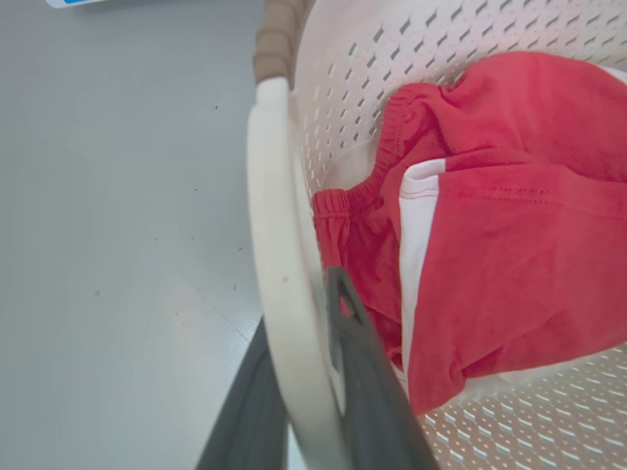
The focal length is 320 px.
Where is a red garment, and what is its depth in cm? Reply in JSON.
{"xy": [557, 217], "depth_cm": 13.8}
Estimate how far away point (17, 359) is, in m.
0.201
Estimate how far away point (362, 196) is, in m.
0.176
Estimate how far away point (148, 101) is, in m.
0.214
